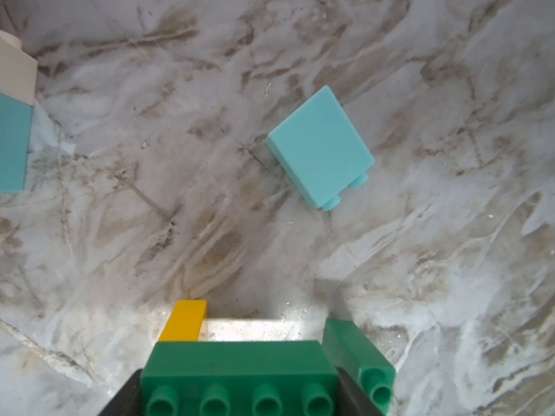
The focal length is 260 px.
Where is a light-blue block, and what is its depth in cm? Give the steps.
Position in the image: (317, 146)
Edges: (294, 111), (348, 186)
Span in the image = √((348 − 294)² + (186 − 111)²) = 92 px
Physical span ≈ 3.9 cm
Depth = focal length × physical span / span in the image = 260 × 3.9 / 92 = 11.0 cm
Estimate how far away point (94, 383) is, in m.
0.144
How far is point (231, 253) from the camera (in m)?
0.137
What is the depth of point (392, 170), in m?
0.133
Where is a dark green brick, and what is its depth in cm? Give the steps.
Position in the image: (239, 401)
Edges: (144, 406), (334, 404)
Span in the image = √((334 − 144)² + (406 − 404)²) = 190 px
Physical span ≈ 5.5 cm
Depth = focal length × physical span / span in the image = 260 × 5.5 / 190 = 7.5 cm
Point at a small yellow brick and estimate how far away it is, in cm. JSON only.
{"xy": [189, 313], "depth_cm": 12.4}
